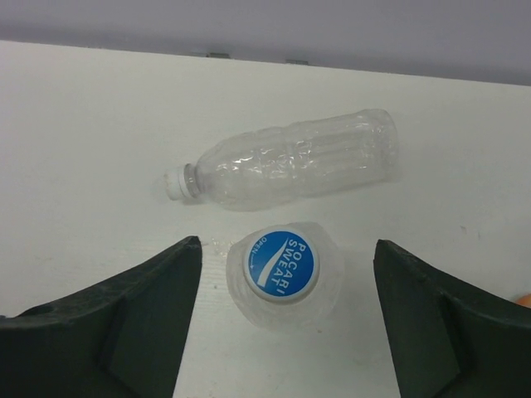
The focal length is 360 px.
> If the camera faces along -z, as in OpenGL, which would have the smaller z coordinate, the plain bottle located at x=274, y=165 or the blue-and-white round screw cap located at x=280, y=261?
the plain bottle
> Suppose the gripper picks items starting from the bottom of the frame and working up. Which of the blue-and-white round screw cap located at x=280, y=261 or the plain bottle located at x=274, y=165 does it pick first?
the blue-and-white round screw cap
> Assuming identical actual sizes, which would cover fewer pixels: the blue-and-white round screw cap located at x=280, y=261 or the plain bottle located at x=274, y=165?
the plain bottle
